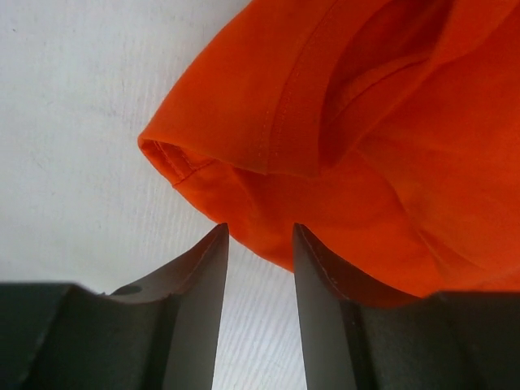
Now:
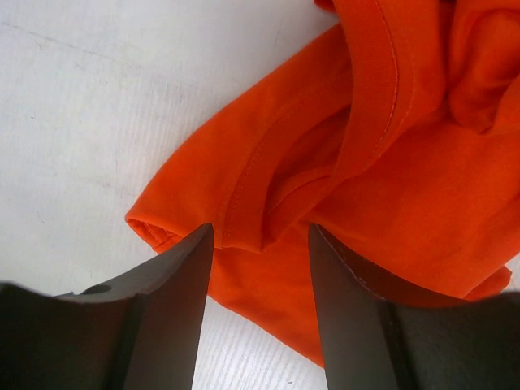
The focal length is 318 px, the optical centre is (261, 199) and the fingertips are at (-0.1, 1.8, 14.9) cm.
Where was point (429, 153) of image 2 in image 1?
out of view
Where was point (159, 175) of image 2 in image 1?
[179, 86]
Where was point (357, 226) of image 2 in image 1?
[450, 134]
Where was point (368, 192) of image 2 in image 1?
[466, 84]
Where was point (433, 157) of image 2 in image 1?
out of view
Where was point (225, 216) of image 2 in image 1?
[270, 129]
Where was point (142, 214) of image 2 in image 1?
[159, 136]
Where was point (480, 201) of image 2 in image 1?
out of view
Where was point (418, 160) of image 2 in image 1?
out of view
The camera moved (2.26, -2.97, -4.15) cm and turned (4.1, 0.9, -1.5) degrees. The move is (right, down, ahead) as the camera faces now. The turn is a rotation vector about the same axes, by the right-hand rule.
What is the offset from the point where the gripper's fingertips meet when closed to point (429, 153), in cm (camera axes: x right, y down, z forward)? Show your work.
Same point in image 1: out of view, so can't triangulate
Depth ≈ 15.9 cm
Right of the camera = (x − centre x) × depth / focal length = (429 − 261) × 15.9 / 318 = 8.4 cm
Down from the camera = (y − centre y) × depth / focal length = (153 − 199) × 15.9 / 318 = -2.3 cm
From the fingertips = (right, down, depth) − fingertips = (8.4, -2.3, 15.9) − (-0.1, 1.8, 14.9) = (8.5, -4.1, 1.0) cm
If I closed now, would that point be between the fingertips? no
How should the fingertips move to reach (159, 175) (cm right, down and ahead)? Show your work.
Same point in image 1: (179, 86)
Lens distortion: small
With the camera's turn undone = (179, 86) rotated by (-4.1, -0.9, 1.5) degrees = (178, 109)
Parallax in y = 109 − 175 = -66 px
Pixels from centre = 109 − 199 = -90 px
Depth = (focal length × move down − pixels from centre × move ahead) / parallax = (318 × (-2.97) − (-90) × (-4.15)) / (-66) = (-944.46 − 373.5) / (-66) = -1317.96 / (-66) = 20.0 cm
Right of the camera = (x − centre x) × depth / focal length = (159 − 261) × 20.0 / 318 = -6.4 cm
Down from the camera = (y − centre y) × depth / focal length = (175 − 199) × 20.0 / 318 = -1.5 cm
From the fingertips = (right, down, depth) − fingertips = (-6.4, -1.5, 20.0) − (-0.1, 1.8, 14.9) = (-6.3, -3.3, 5.1) cm
If I closed now, would that point be between the fingertips? no
